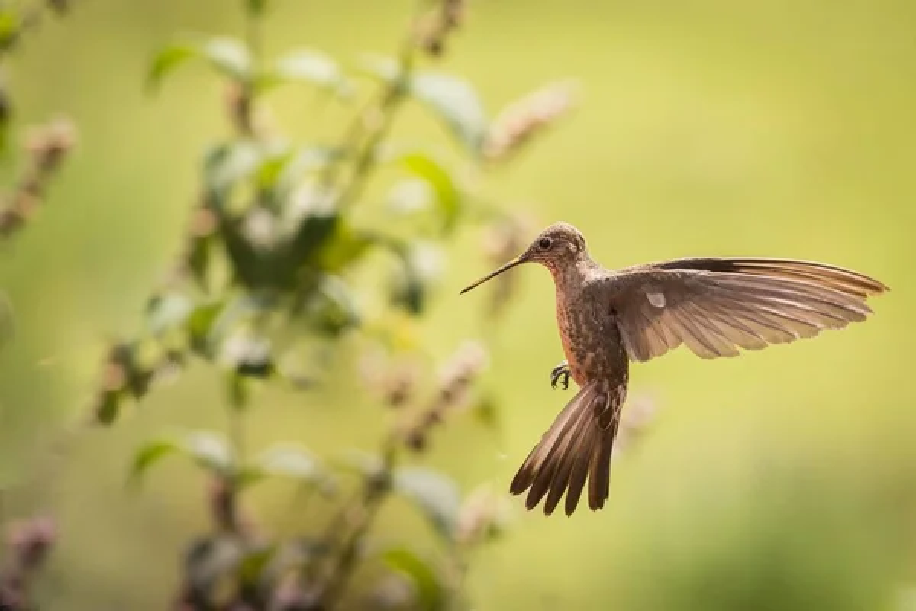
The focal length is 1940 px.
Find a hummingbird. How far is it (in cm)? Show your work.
Position in the image: (657, 330)
Edges: (510, 486), (846, 269)
Size in pixels = √((846 - 510)² + (486 - 269)²) = 400 px
Real size ≈ 20.0 cm
Depth = focal length × real size / size in pixels = 1940 × 20.0 / 400 = 97.0 cm
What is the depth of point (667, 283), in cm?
100.1
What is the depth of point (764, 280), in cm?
96.8
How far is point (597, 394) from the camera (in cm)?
96.6
